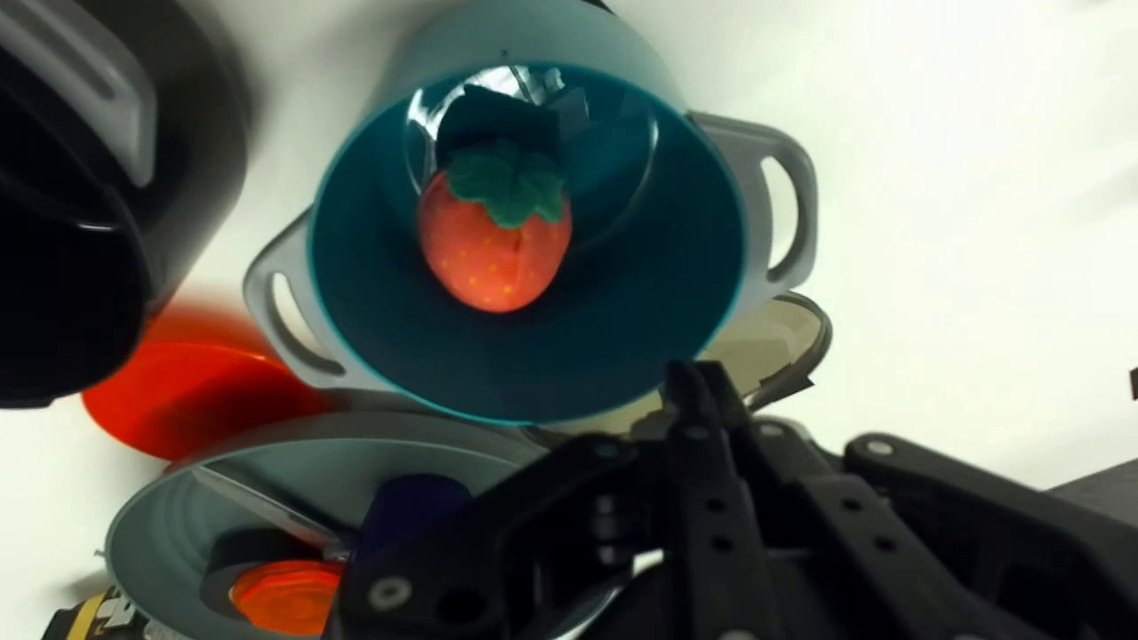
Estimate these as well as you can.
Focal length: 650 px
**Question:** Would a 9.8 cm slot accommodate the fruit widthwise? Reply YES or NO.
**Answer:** YES.

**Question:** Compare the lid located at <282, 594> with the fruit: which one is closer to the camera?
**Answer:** The fruit.

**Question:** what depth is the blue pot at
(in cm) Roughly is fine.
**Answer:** Around 22 cm.

